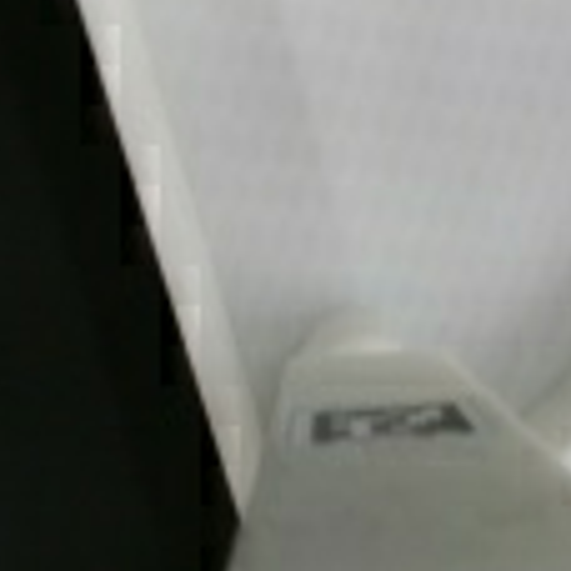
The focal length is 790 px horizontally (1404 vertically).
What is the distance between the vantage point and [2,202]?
18.8 centimetres

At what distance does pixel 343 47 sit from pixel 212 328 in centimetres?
5.0

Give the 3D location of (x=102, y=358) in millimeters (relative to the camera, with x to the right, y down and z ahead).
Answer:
(-43, 10, 191)

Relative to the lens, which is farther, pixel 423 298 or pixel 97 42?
pixel 423 298

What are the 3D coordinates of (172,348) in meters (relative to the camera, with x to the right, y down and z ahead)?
(-0.027, 0.008, 0.192)

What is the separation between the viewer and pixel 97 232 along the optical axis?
7.46 inches

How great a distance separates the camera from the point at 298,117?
7.43 inches

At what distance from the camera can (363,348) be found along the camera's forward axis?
18.8cm

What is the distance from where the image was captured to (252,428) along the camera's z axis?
17.9 centimetres

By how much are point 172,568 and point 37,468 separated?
0.034 meters

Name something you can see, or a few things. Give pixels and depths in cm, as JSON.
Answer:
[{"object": "panel", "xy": [403, 137], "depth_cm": 19.0}]

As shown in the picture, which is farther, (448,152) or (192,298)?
(448,152)

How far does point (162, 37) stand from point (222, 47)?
0.53 inches

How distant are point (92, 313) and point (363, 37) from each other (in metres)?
0.073

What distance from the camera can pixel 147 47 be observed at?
0.186 metres

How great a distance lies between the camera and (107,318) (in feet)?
0.626

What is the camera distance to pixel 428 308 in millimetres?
192
